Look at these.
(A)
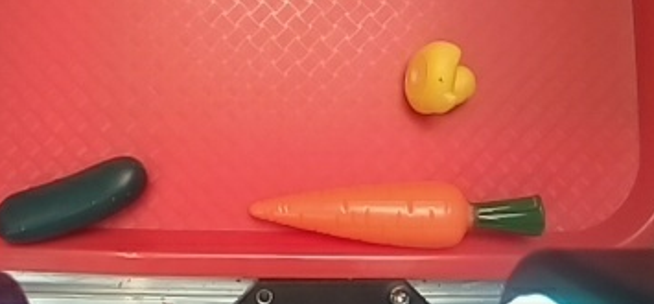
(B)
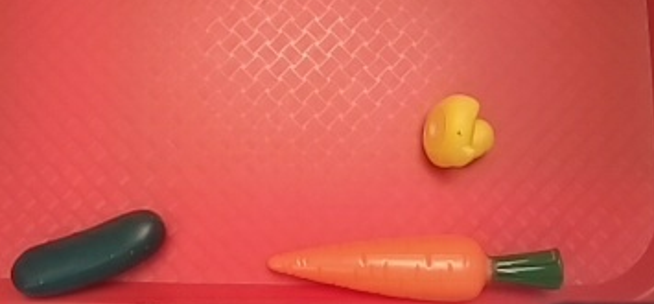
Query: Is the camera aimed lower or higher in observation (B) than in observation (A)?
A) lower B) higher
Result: B) higher
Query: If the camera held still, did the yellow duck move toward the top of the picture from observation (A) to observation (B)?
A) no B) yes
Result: A) no
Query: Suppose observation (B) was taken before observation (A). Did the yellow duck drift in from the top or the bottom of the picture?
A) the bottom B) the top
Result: A) the bottom
